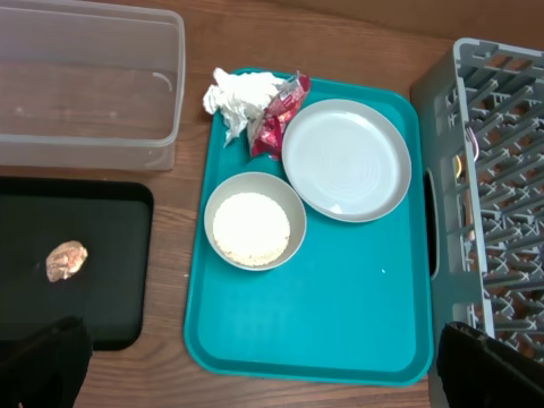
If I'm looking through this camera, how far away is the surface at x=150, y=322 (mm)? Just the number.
423
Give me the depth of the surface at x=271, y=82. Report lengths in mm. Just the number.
486
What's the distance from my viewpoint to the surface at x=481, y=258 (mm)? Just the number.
407
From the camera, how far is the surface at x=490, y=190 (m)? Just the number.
0.526
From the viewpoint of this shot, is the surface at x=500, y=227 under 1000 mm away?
yes
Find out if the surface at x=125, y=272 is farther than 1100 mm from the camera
no
